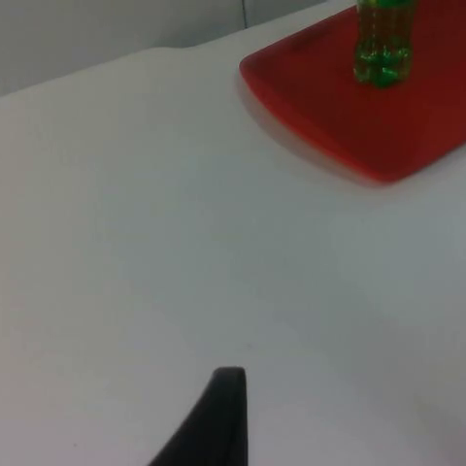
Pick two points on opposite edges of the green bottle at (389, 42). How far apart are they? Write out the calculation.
Real size ≈ 5.3 cm
Edges: (358, 41), (409, 44)
Size in the image = √((409 − 358)² + (44 − 41)²) = 51 px
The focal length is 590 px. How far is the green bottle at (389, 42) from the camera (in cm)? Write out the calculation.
Distance from the camera = focal length × real size / size in the image = 590 × 5.3 / 51 = 61.3 cm
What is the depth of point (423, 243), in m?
0.51
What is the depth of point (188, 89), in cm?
68.4
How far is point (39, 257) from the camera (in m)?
0.53
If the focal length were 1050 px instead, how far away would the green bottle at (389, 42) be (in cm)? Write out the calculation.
Distance from the camera = focal length × real size / size in the image = 1050 × 5.3 / 51 = 109.1 cm
